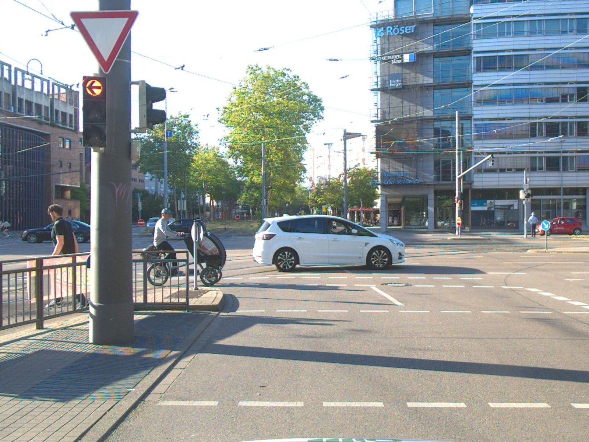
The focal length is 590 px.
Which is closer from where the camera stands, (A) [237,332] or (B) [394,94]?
(A) [237,332]

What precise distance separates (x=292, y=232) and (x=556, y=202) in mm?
49256

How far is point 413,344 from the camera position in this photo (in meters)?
7.40

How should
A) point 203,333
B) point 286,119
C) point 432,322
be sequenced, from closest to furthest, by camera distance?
point 203,333 < point 432,322 < point 286,119

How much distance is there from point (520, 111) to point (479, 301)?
5243 cm

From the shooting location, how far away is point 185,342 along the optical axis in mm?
7553

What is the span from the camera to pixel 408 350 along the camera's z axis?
7.06 m

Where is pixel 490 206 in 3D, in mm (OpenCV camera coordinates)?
(20620, -1429, 61475)

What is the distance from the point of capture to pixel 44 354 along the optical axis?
22.8ft

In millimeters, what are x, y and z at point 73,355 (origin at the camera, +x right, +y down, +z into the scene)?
(-2510, 1456, 6897)

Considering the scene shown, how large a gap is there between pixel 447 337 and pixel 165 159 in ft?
186

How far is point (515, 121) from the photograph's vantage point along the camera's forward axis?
58.8 meters

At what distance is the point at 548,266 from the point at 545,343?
1223 cm

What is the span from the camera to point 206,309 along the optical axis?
10160mm

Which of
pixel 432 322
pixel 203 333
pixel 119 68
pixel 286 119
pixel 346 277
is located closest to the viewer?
pixel 119 68

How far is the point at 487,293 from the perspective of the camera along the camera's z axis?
1259 centimetres

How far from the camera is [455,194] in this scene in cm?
5801

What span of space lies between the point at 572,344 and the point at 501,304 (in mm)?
3512

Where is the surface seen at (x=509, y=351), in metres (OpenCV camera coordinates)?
(2.57, 1.49, 6.99)

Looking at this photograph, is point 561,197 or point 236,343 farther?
point 561,197

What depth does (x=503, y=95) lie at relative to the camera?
59.1 metres

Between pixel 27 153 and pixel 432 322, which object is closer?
pixel 432 322

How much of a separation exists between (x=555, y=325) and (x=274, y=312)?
175 inches
